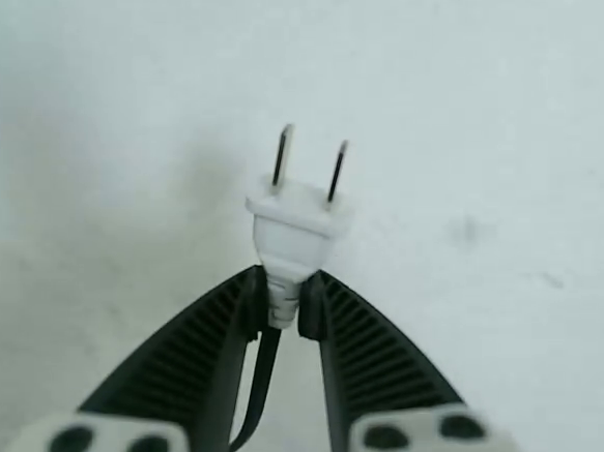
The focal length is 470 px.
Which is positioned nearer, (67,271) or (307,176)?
(307,176)

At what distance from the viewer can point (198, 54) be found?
0.144 metres

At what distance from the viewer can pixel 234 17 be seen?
0.140 metres

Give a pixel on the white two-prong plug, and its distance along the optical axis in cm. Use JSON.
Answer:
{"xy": [293, 224], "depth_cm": 11.5}

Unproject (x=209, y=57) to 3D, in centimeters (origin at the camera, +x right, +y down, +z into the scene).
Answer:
(-2.8, -5.2, 14.4)

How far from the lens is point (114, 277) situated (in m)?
0.174

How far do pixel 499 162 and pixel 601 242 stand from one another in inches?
1.74

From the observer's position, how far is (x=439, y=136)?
0.146 metres

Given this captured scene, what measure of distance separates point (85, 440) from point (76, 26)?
12.4 cm

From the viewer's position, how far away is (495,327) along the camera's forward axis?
166 mm

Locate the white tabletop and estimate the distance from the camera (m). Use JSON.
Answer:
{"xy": [508, 100], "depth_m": 0.140}

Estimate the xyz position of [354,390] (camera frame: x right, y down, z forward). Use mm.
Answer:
(10, 31, 89)

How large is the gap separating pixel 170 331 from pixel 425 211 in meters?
0.091

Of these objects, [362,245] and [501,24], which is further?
[362,245]

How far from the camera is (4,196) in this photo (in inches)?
6.61

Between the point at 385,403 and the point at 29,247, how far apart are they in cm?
14.7

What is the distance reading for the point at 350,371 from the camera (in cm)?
9.4

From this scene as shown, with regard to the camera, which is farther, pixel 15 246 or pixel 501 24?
pixel 15 246

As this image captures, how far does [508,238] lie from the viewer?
15.5 centimetres

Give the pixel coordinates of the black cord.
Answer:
(261, 379)
